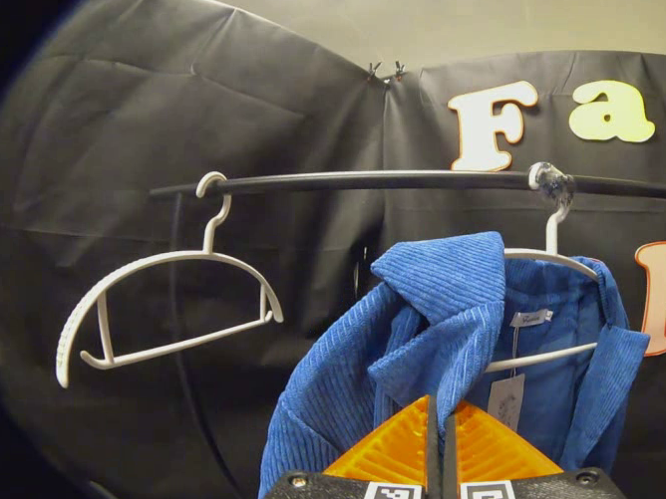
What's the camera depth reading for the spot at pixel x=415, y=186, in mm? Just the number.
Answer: 248
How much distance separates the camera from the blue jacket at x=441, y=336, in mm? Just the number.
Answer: 142
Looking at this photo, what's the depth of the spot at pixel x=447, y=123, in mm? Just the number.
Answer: 836
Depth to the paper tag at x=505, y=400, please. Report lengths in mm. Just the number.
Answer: 208
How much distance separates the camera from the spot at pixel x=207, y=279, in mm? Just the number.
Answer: 603
